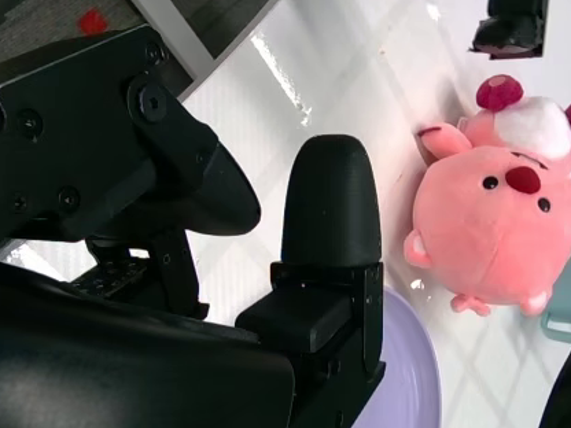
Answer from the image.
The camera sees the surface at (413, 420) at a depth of 42.1 centimeters.
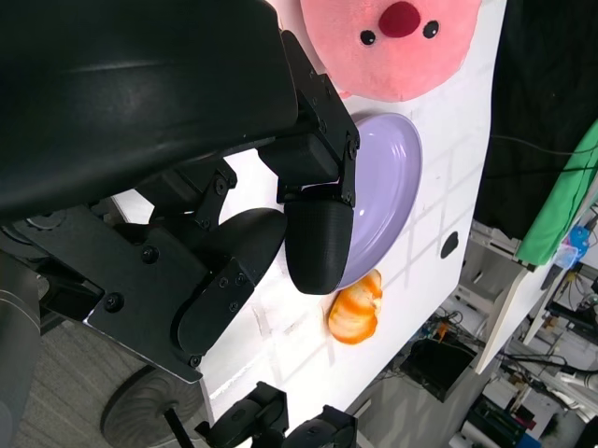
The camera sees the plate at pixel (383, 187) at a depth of 44.6 centimeters.
